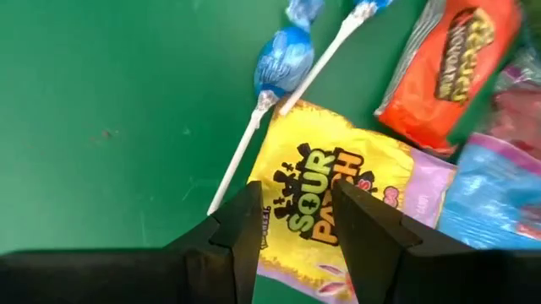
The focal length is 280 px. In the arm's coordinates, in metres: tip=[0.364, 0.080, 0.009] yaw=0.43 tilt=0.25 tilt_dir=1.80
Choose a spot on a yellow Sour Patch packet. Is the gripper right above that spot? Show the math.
Yellow Sour Patch packet: pixel (315, 184)
Spot straight below the gripper: (296, 199)
Error right in the image ~ 0.007 m
Error up in the image ~ 0.007 m
Image right, in the arm's axes = (cos(yaw), sin(yaw)) = (cos(0.43), sin(0.43)) = (0.909, 0.417)
Image up, in the arm's axes = (-sin(yaw), cos(yaw)) = (-0.417, 0.909)
Move = error right * image right + error up * image up = 0.007 * (0.909, 0.417) + 0.007 * (-0.417, 0.909) = (0.003, 0.009) m
Target = tip + move = (0.364, 0.080) + (0.003, 0.009) = (0.367, 0.089) m
Distance to move = sqrt(0.003**2 + 0.009**2) = 0.009 m
Lined up (within 0.02 m)? 0.009 < 0.02, so yes
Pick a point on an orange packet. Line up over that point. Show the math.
Orange packet: pixel (448, 67)
Spot straight below the gripper: (296, 199)
Error right in the image ~ 0.054 m
Error up in the image ~ 0.050 m
Image right, in the arm's axes = (cos(yaw), sin(yaw)) = (cos(0.43), sin(0.43)) = (0.909, 0.417)
Image up, in the arm's axes = (-sin(yaw), cos(yaw)) = (-0.417, 0.909)
Move = error right * image right + error up * image up = 0.054 * (0.909, 0.417) + 0.050 * (-0.417, 0.909) = (0.028, 0.068) m
Target = tip + move = (0.364, 0.080) + (0.028, 0.068) = (0.392, 0.148) m
Distance to move = sqrt(0.028**2 + 0.068**2) = 0.074 m
Lined up before moving (within 0.02 m)? 0.074 >= 0.02, so no
